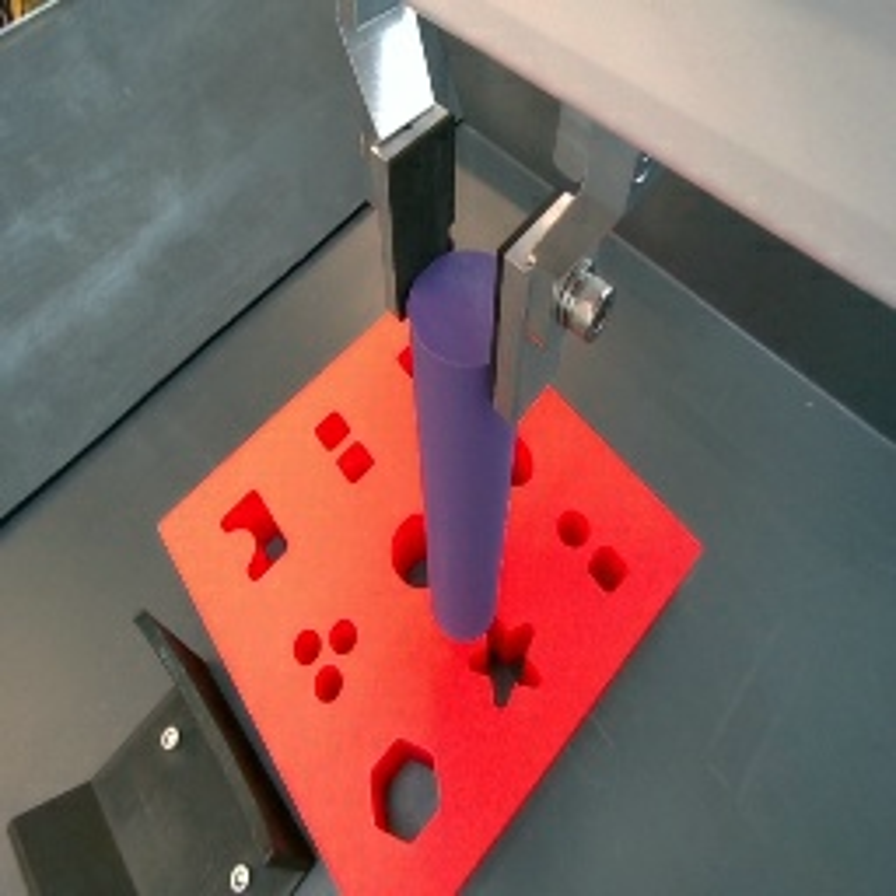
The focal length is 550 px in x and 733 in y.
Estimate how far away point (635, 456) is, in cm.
38.8
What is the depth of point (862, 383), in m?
0.375
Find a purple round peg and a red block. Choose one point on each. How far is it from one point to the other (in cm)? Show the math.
Purple round peg: at (463, 442), depth ≈ 15.8 cm
Red block: at (299, 551), depth ≈ 32.1 cm
Offset across the image ≈ 10.0 cm
Depth offset = 32.1 - 15.8 = 16.3 cm
Distance = sqrt(offset across the image^2 + depth offset^2) = sqrt(10.0^2 + 16.3^2) = 19.1 cm
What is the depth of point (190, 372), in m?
0.444
